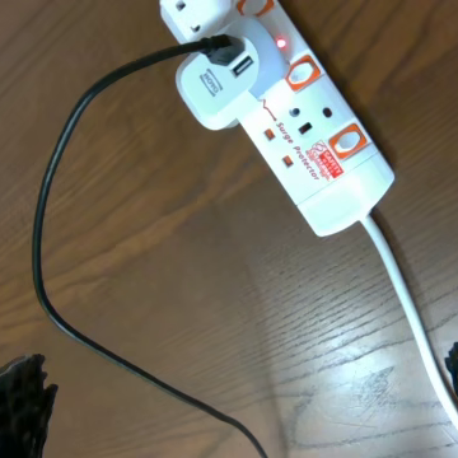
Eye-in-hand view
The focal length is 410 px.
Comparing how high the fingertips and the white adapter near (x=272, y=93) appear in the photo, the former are lower.
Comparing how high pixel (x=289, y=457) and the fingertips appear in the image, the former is lower.
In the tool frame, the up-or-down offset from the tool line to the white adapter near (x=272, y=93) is 3.7 centimetres up.
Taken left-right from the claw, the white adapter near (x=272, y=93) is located 2.5 centimetres right.
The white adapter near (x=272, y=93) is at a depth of 27.9 centimetres.
